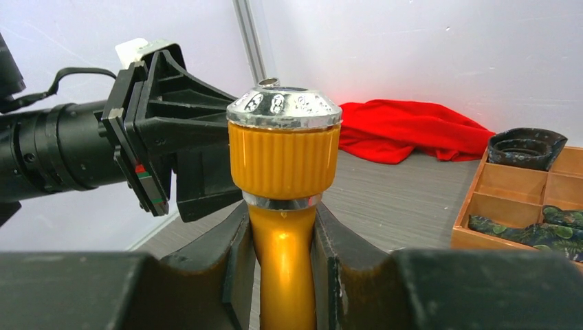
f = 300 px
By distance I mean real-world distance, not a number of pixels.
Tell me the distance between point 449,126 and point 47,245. 78.2 cm.
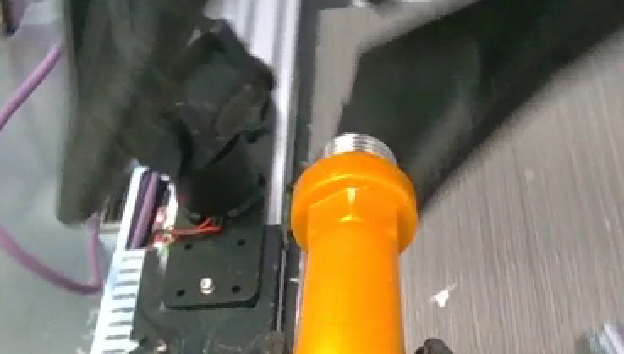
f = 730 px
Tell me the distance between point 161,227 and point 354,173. 43.0 cm.
